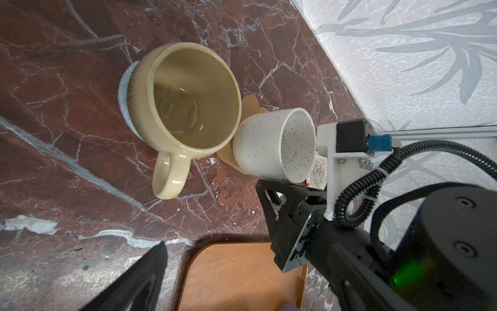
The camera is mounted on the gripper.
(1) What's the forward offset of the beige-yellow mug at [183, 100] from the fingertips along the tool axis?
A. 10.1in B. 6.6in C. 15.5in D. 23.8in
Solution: B
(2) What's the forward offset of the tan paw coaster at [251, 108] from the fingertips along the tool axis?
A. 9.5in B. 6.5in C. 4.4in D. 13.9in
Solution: A
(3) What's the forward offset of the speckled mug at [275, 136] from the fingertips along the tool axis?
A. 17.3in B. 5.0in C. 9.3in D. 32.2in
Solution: B
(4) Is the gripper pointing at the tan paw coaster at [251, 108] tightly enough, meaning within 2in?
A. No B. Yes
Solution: B
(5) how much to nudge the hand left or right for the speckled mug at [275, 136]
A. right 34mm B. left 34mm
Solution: A
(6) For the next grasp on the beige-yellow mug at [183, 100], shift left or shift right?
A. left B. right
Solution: A
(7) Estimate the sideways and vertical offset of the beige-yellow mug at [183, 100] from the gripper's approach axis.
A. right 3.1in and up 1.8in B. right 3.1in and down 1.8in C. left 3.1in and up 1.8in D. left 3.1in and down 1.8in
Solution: C
